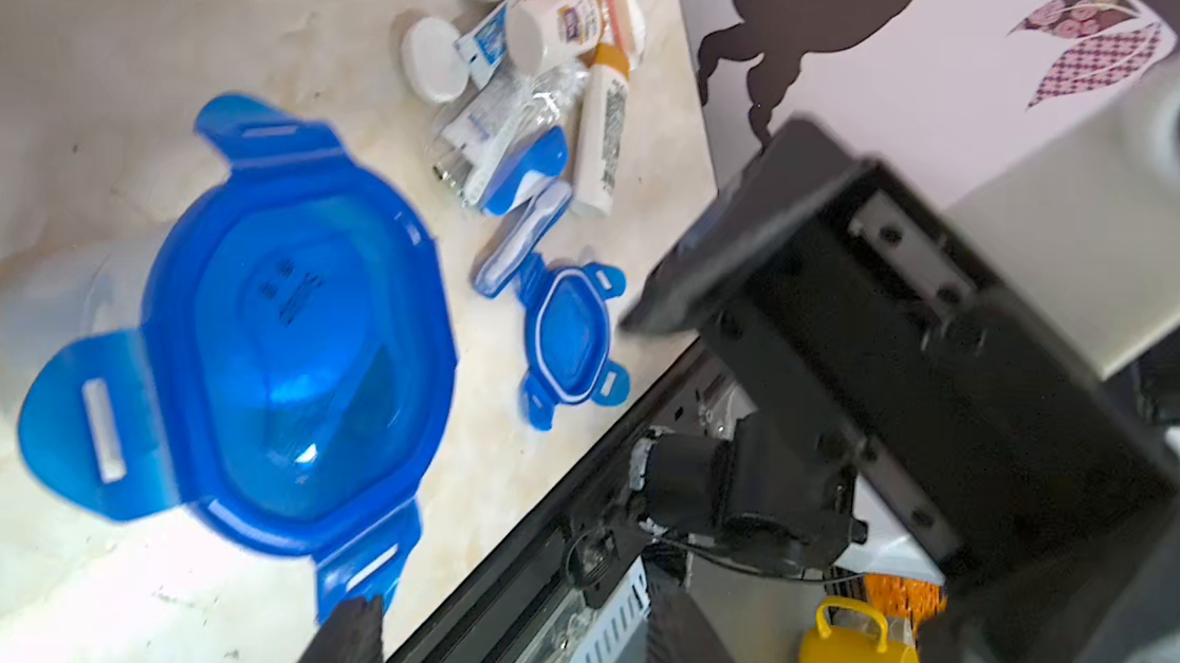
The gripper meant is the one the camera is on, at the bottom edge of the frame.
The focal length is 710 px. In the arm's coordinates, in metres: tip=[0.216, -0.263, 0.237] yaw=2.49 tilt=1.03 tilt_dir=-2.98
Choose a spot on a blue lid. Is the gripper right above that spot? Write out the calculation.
Blue lid: at (291, 354)
Where the gripper would land: (7, 494)
Offset right in the image ≈ 0.013 m
Offset up in the image ≈ 0.039 m
Image right, in the arm's axes = (cos(yaw), sin(yaw)) = (cos(2.49), sin(2.49)) = (-0.795, 0.606)
Image up, in the arm's axes = (-sin(yaw), cos(yaw)) = (-0.606, -0.795)
Move = offset right × image right + offset up × image up = 0.013 × (-0.795, 0.606) + 0.039 × (-0.606, -0.795) = (-0.034, -0.023) m
Goal = tip + move = (0.216, -0.263) + (-0.034, -0.023) = (0.182, -0.286) m
Distance to move = √((-0.034)² + (-0.023)²) = 0.041 m
Lined up (within 0.02 m)? 0.041 ≥ 0.02, so no
